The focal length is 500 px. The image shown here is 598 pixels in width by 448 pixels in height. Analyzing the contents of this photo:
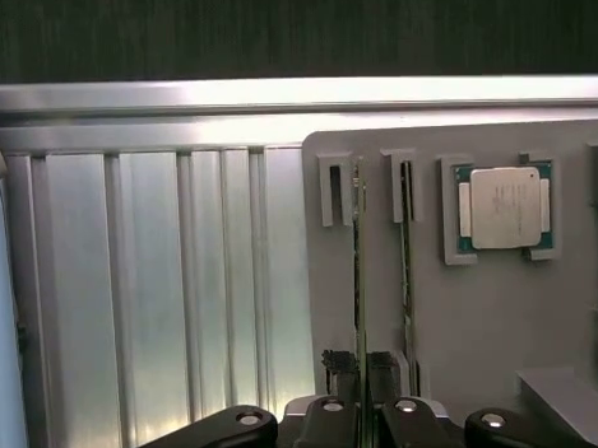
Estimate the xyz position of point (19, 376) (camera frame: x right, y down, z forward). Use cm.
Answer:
(-13.7, 7.5, 25.7)

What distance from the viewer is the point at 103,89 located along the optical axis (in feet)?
0.909

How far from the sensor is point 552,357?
27.5cm

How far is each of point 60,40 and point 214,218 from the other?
1.012 m

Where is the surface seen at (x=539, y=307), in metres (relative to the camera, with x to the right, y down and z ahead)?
(0.135, 0.047, 0.272)

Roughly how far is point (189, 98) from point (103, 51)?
94.6 cm

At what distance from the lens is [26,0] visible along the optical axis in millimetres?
1093

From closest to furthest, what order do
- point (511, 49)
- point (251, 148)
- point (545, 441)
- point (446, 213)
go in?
point (545, 441) → point (446, 213) → point (251, 148) → point (511, 49)

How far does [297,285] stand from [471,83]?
14.9 cm

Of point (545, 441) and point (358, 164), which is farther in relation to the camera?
point (358, 164)

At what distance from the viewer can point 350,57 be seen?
1.090 meters

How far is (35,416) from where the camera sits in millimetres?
299

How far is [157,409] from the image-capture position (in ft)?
0.975

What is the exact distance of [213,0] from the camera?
1.088 meters

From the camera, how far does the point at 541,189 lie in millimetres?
254

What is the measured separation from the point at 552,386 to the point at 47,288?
28.3 centimetres

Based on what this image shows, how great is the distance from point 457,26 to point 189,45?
0.590 metres

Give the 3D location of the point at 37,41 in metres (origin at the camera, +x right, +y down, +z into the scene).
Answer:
(-0.556, -0.391, 1.098)

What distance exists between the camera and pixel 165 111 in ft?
0.915

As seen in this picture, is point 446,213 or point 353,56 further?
point 353,56

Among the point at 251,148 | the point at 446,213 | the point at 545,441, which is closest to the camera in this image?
the point at 545,441

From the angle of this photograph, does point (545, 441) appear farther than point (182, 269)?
No

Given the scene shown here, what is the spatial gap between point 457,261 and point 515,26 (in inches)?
40.20
